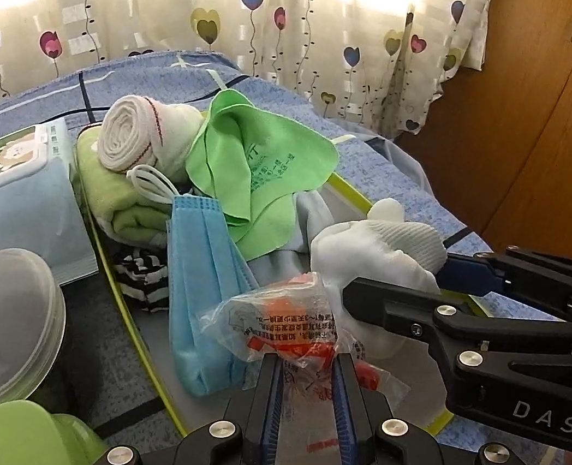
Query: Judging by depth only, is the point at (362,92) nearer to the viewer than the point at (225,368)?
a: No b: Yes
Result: a
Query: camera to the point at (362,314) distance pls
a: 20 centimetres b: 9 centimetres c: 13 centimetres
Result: c
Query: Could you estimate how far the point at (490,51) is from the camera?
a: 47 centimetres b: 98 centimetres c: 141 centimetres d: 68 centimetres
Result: d
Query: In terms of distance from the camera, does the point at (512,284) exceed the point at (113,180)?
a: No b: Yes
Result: a
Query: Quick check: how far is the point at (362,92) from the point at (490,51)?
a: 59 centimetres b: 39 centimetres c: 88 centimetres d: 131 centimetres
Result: b
